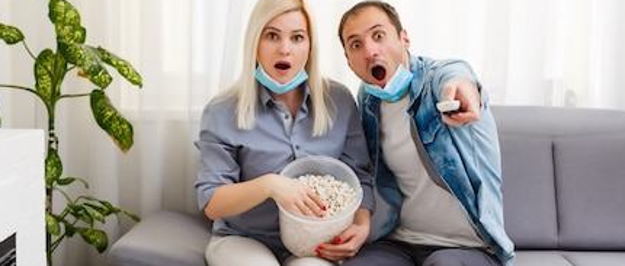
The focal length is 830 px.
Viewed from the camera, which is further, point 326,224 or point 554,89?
point 554,89

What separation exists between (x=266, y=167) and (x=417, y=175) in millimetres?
458

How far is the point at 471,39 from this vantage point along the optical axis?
3.17 meters

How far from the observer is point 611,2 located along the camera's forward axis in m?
3.15

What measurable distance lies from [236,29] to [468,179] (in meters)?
1.06

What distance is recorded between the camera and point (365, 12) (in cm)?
252

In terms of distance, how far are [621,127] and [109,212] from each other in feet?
5.92

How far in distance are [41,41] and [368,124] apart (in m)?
1.24

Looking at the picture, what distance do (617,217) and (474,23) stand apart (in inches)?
33.8

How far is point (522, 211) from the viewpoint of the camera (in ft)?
9.46

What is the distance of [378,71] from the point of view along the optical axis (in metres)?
2.50

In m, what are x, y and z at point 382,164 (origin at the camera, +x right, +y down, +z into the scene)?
(0.22, 0.10, 2.66)

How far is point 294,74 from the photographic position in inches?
100

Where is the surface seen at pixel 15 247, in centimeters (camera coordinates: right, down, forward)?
(-78, 30, 214)

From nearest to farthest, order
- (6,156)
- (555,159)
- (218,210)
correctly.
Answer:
(6,156) < (218,210) < (555,159)

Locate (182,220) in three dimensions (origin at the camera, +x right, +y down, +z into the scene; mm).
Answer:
(-455, 305, 2893)

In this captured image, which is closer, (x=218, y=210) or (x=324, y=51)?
(x=218, y=210)

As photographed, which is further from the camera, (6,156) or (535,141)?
(535,141)

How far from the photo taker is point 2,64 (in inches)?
114

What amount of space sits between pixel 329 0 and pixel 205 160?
884 millimetres

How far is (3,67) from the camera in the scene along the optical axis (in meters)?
2.90

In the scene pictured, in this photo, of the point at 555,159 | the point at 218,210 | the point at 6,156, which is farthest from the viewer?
the point at 555,159

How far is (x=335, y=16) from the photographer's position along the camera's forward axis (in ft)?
10.1
